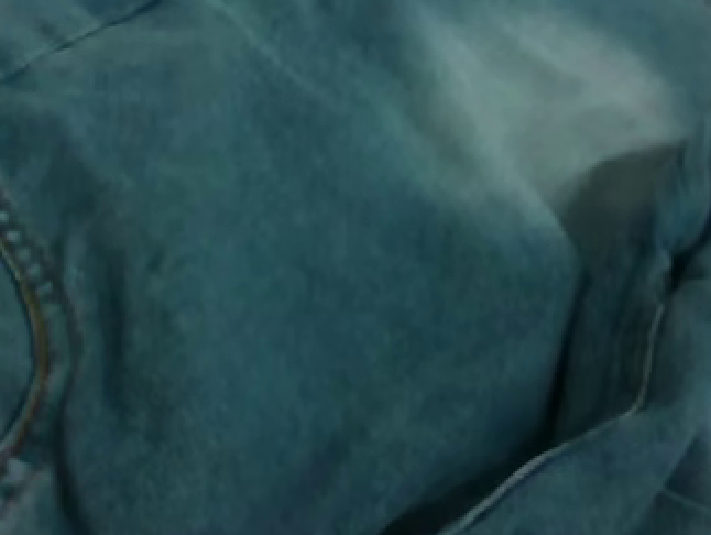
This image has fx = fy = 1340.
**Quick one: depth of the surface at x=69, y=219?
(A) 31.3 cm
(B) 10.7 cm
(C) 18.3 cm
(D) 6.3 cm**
A

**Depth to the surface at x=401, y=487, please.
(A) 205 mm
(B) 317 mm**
B

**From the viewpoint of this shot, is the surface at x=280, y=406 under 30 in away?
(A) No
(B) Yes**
B

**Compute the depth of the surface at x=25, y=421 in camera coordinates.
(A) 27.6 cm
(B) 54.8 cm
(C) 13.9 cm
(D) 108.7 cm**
A

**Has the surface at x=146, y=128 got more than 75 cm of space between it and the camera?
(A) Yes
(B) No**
B

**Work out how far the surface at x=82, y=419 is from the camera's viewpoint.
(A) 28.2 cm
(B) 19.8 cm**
A

